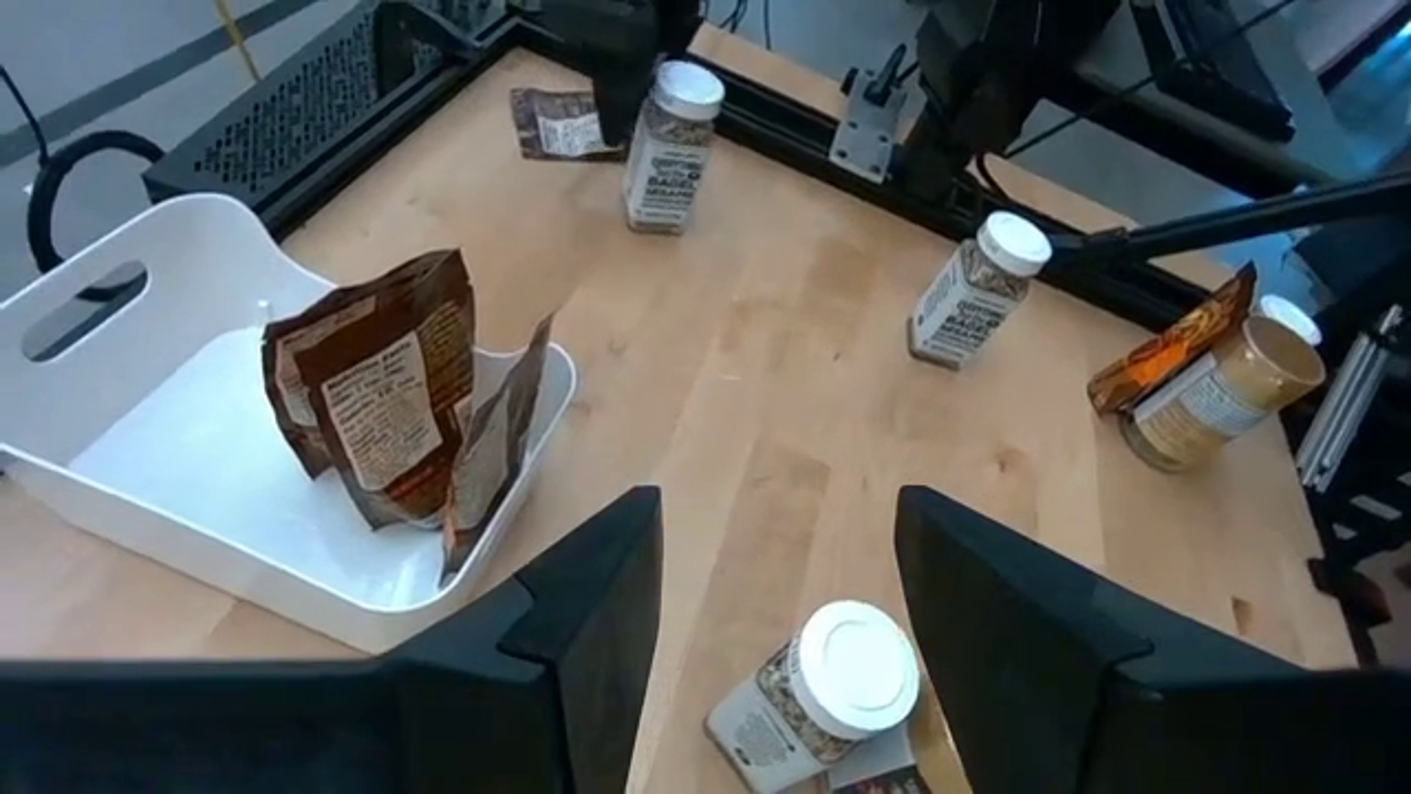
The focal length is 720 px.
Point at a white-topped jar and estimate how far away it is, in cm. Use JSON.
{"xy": [825, 695], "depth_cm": 23.4}
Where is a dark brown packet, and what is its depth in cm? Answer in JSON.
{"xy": [389, 371], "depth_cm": 26.3}
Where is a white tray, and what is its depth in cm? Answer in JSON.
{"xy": [139, 433], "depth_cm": 32.0}
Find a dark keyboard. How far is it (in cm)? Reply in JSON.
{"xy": [1222, 84], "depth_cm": 78.5}
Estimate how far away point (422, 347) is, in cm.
27.1
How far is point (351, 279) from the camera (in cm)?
41.0
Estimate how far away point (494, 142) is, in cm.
51.6
